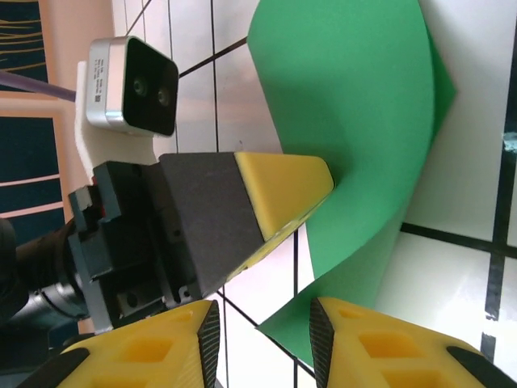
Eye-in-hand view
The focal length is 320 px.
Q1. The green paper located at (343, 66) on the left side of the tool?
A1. no

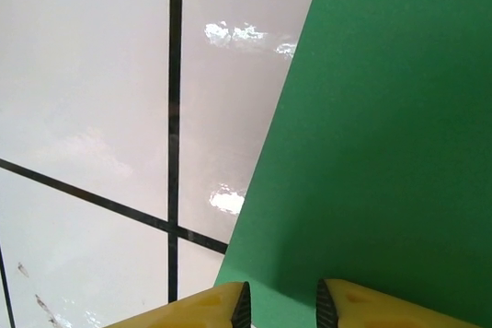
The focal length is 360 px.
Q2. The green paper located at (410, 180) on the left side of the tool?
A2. no

